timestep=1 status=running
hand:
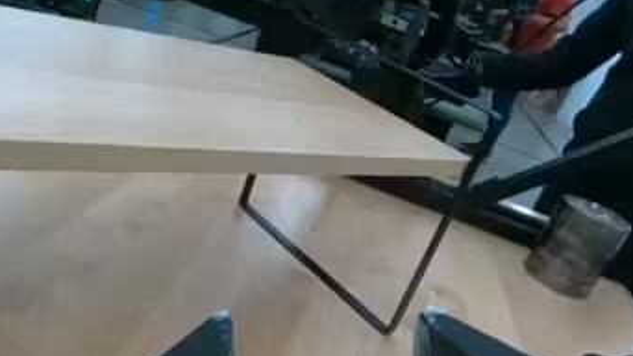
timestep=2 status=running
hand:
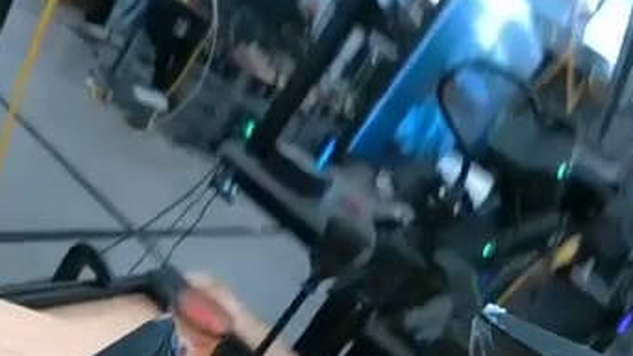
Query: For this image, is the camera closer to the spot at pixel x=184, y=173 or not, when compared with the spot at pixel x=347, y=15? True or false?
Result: False.
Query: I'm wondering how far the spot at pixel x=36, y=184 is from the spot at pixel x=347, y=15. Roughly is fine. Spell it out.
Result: Two hundred twelve centimetres.
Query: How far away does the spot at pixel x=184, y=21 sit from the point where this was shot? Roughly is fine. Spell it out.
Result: Four hundred sixty-seven centimetres.
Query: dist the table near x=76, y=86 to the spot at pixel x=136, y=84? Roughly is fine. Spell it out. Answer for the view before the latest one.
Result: Four centimetres.
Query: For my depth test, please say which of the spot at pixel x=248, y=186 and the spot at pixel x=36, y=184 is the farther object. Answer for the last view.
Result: The spot at pixel x=36, y=184.
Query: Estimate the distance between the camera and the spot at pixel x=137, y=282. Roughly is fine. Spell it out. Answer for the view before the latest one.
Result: Forty centimetres.
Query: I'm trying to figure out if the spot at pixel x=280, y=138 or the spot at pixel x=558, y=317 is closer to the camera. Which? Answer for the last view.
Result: The spot at pixel x=558, y=317.
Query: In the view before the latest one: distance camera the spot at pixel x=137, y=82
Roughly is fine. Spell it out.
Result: Thirty-one centimetres.
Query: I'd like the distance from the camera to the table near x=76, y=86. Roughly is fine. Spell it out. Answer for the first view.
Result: Twenty-seven centimetres.
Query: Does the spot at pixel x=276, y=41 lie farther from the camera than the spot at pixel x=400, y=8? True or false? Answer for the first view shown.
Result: True.
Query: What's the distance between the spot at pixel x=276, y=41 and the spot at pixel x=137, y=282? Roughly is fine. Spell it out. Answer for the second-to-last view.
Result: Seventy-seven centimetres.
